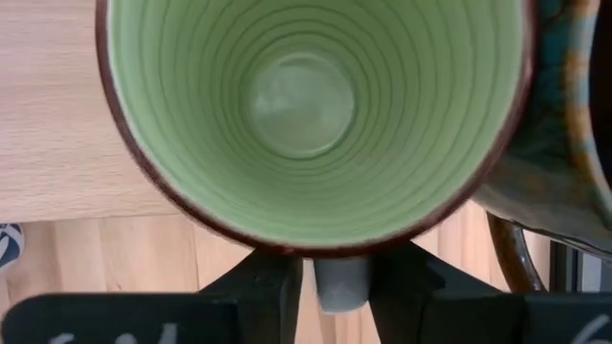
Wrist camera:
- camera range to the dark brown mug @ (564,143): 63 mm
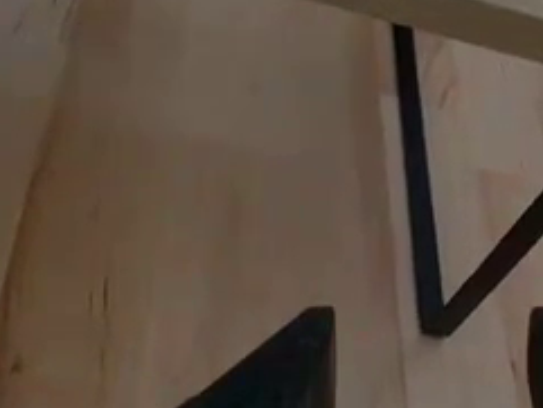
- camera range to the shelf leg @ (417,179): 326 mm
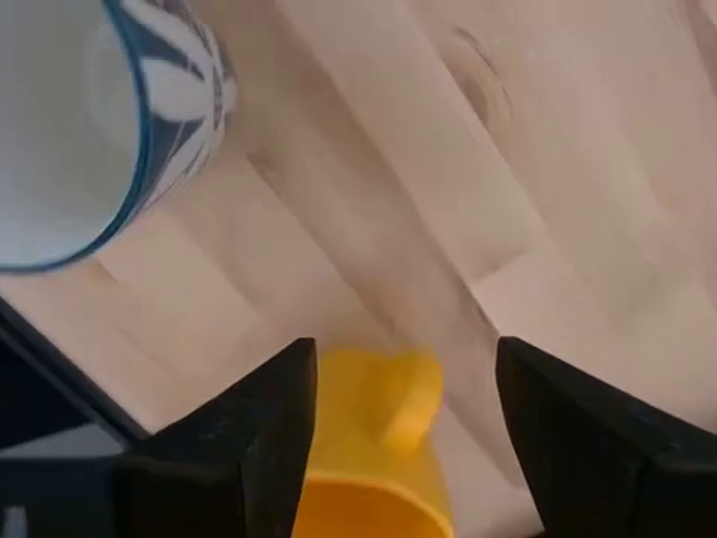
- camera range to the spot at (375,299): 234 mm
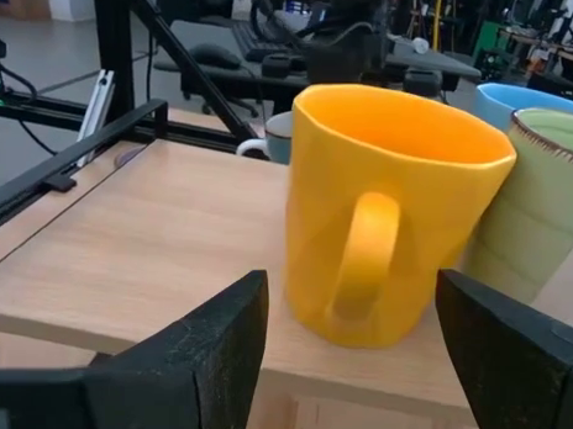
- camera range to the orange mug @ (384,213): 120 mm
